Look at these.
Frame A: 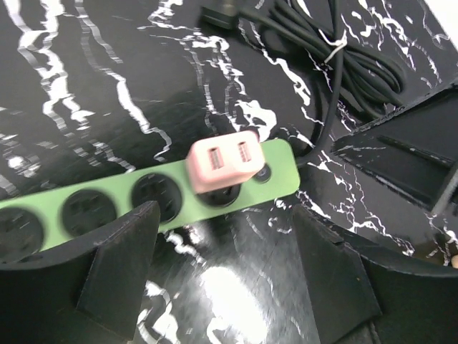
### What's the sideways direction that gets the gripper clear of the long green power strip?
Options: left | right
right

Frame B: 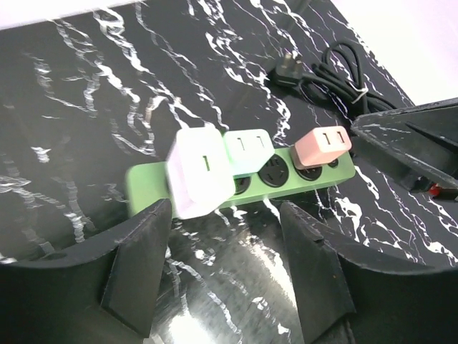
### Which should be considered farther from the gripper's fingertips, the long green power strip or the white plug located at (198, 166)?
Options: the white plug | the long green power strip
the long green power strip

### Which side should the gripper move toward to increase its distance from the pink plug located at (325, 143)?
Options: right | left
left

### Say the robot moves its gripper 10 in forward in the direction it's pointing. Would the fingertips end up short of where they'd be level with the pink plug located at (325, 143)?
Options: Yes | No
No

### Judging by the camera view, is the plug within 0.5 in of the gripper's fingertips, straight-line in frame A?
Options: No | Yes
No

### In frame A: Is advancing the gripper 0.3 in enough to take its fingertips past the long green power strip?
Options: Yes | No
No

